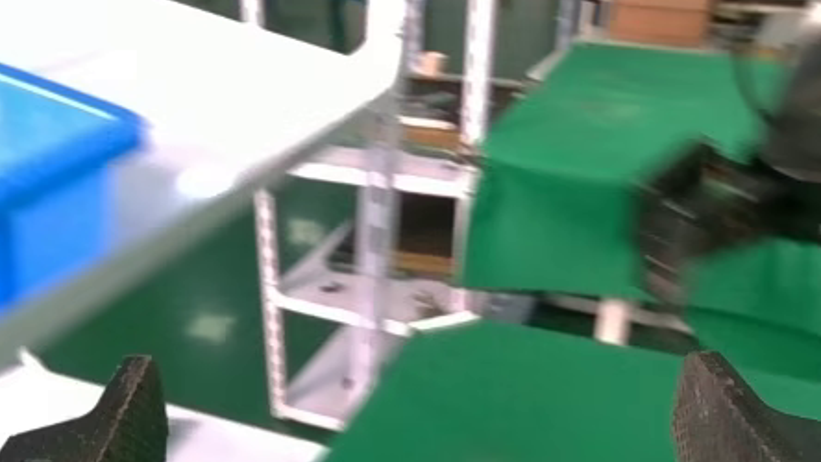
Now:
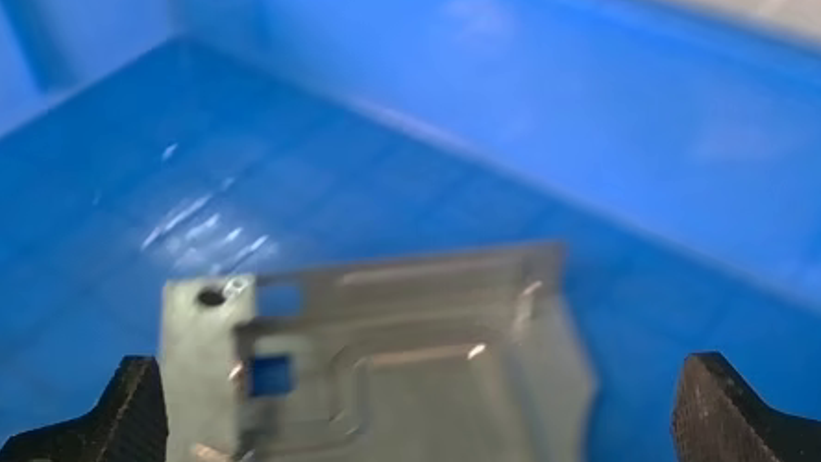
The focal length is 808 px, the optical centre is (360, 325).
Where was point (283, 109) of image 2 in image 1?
out of view
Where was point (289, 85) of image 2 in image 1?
out of view
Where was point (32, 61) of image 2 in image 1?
out of view
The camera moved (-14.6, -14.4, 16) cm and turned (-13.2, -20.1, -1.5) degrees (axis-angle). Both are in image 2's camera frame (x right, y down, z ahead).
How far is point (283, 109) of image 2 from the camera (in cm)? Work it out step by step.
In image 1: out of view, so can't triangulate
Depth ≈ 34.4 cm
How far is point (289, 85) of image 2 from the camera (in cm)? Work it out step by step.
In image 1: out of view, so can't triangulate
Depth ≈ 35.6 cm
